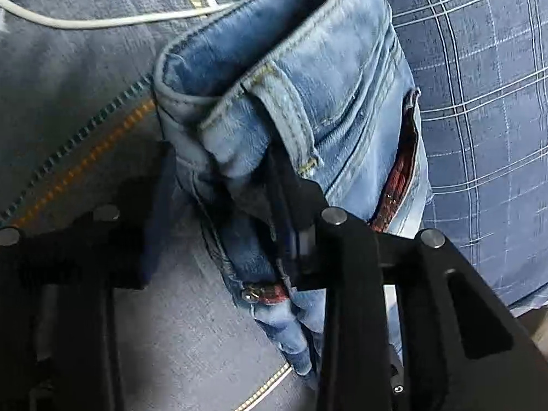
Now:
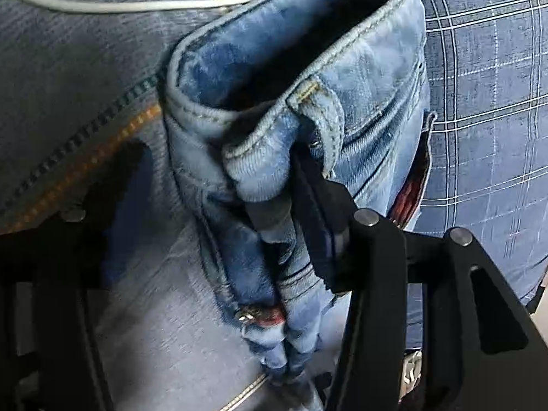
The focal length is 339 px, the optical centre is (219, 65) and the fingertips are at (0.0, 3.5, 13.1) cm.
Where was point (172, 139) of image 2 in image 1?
[165, 127]
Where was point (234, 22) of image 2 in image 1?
[211, 27]
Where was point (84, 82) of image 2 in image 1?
[85, 84]
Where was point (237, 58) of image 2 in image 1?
[218, 57]
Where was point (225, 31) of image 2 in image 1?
[203, 34]
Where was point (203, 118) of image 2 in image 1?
[184, 105]
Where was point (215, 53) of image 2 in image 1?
[197, 54]
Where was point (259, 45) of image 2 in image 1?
[237, 44]
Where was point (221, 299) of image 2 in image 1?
[227, 278]
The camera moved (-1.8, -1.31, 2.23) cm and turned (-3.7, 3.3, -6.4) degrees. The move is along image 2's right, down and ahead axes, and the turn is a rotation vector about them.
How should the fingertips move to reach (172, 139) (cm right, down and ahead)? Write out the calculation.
Same point in image 1: (165, 127)
Lens distortion: small
Without the rotation = (165, 127) rotated by (3.7, -3.3, 6.4) degrees = (140, 98)
Shift in y = 98 - 139 = -41 px
Pixels from centre = 98 - 65 = 33 px
Depth = (focal length * move down - pixels from centre * move ahead) / shift = (339 * (-1.31) - 33 * 2.23) / (-41) = (-444.09 - 73.59) / (-41) = -517.68 / (-41) = 12.6 cm
Right of the camera = (x - centre x) * depth / focal length = (172 - 219) * 12.6 / 339 = -1.7 cm
Down from the camera = (y - centre y) * depth / focal length = (139 - 65) * 12.6 / 339 = 2.8 cm
From the fingertips = (right, down, depth) - fingertips = (-1.7, 2.8, 12.6) - (0.0, 3.5, 13.1) = (-1.7, -0.7, -0.5) cm
Between the fingers? yes
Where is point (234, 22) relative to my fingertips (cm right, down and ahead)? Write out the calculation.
Same point in image 1: (211, 27)
Lens distortion: small
Without the rotation = (211, 27) rotated by (3.7, -3.3, 6.4) degrees = (197, 3)
Shift in x = 197 - 234 = -37 px
Pixels from centre = 197 - 219 = -22 px
Depth = (focal length * move right - pixels from centre * move ahead) / shift = (339 * (-1.8) - (-22) * 2.23) / (-37) = (-610.2 - (-49.06)) / (-37) = -561.14 / (-37) = 15.2 cm
Right of the camera = (x - centre x) * depth / focal length = (234 - 219) * 15.2 / 339 = 0.7 cm
Down from the camera = (y - centre y) * depth / focal length = (22 - 65) * 15.2 / 339 = -1.9 cm
From the fingertips = (right, down, depth) - fingertips = (0.7, -1.9, 15.2) - (0.0, 3.5, 13.1) = (0.7, -5.4, 2.1) cm
Between the fingers? no
